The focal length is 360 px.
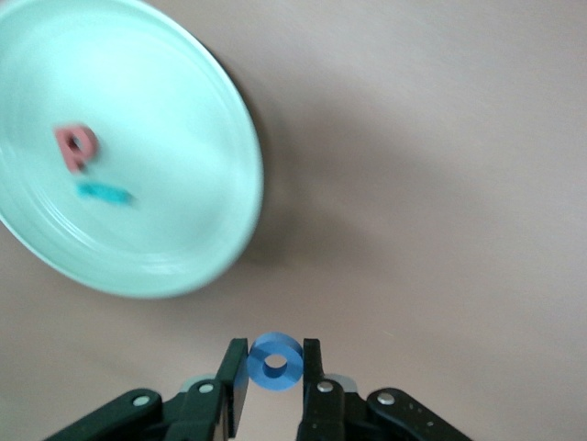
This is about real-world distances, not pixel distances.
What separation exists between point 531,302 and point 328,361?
16.7 cm

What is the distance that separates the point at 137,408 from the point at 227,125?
0.556 feet

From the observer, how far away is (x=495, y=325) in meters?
0.278

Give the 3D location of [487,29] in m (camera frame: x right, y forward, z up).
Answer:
(0.109, 0.201, 0.111)

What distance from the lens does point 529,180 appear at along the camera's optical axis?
23.2 centimetres

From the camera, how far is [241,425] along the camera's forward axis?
0.356m

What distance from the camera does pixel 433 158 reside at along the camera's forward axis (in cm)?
23.2

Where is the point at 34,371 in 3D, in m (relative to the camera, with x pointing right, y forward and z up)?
(-0.263, 0.354, -0.147)

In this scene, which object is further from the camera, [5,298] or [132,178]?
[5,298]

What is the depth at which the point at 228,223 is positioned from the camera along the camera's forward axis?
0.251 metres

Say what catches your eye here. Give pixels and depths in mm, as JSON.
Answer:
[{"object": "salmon-pink letter", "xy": [76, 147], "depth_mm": 246}]

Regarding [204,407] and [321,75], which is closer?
[204,407]

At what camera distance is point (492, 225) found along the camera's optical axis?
9.71 inches

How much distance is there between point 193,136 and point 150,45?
0.190ft

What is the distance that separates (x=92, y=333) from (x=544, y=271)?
38.1cm

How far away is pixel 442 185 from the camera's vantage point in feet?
0.784

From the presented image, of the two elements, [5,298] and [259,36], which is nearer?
[259,36]

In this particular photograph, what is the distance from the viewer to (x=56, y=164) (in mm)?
253
